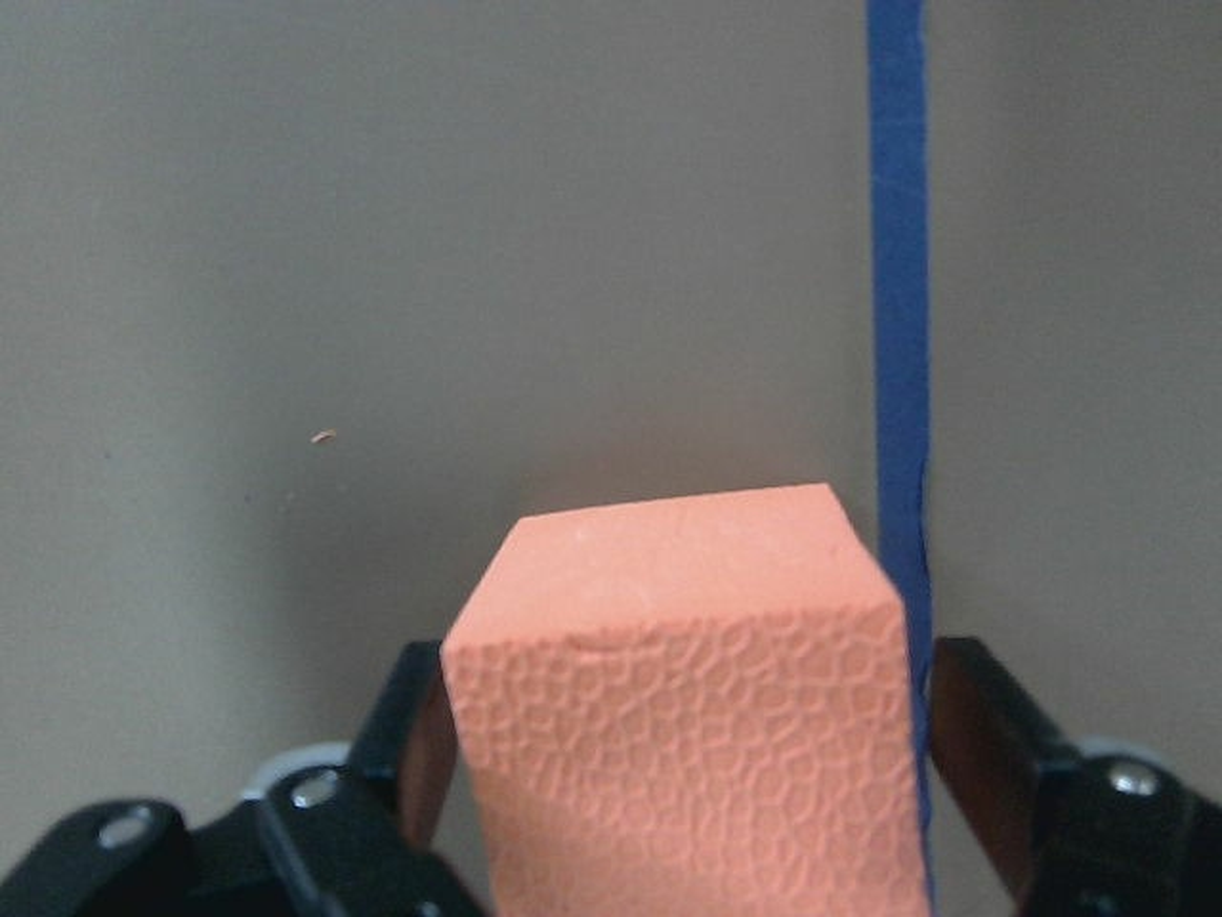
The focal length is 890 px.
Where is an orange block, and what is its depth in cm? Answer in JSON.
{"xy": [676, 673], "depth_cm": 11.6}
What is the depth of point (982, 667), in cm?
13.1
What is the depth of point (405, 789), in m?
0.110
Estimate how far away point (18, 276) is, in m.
0.171
